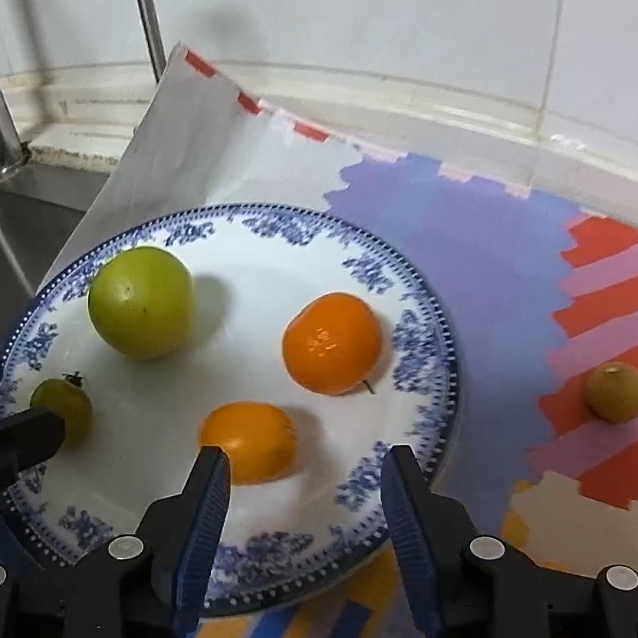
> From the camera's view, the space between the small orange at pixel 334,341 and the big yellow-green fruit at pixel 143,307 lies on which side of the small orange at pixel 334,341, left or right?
left
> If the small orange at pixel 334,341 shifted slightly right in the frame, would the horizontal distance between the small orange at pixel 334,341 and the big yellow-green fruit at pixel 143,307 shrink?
no
